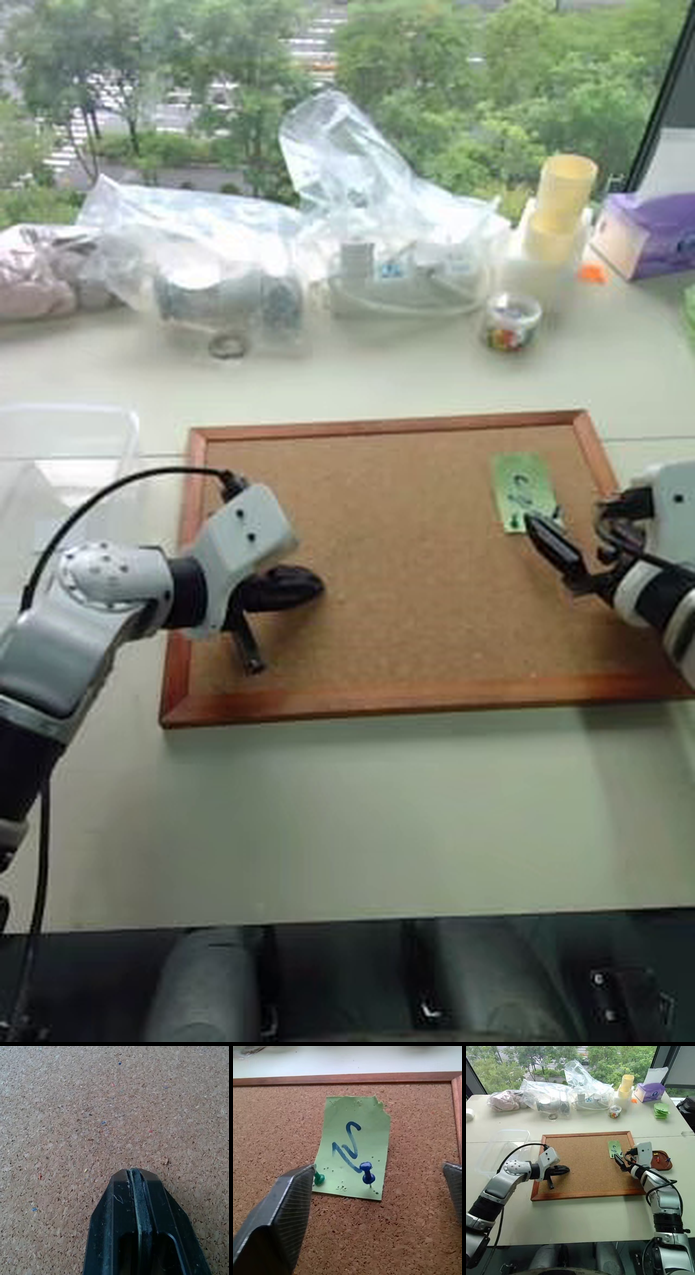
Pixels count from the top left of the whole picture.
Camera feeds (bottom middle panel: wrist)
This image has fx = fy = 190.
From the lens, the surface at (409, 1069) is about 22 centimetres away.
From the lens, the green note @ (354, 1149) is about 13 centimetres away.
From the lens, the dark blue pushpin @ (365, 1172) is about 10 centimetres away.
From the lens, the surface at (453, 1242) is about 9 centimetres away.
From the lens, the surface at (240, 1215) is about 12 centimetres away.
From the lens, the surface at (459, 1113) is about 14 centimetres away.
